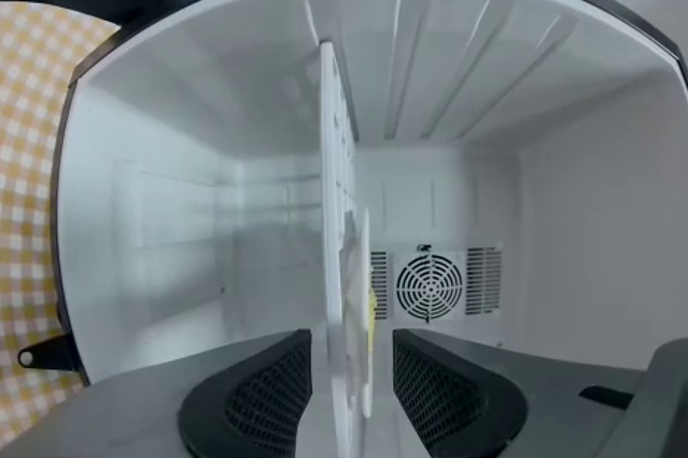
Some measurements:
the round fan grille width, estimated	80 mm
